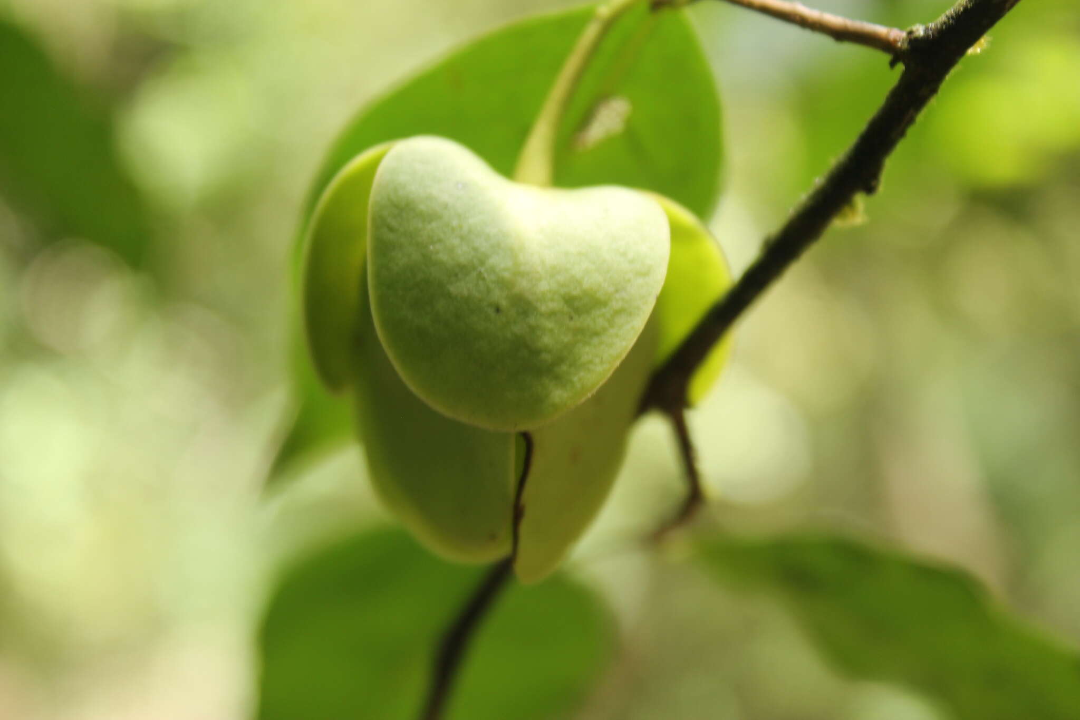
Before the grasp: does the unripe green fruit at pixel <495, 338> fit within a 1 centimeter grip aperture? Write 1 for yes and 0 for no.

0

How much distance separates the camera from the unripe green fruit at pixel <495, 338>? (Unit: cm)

Estimated at 7.9 centimeters.

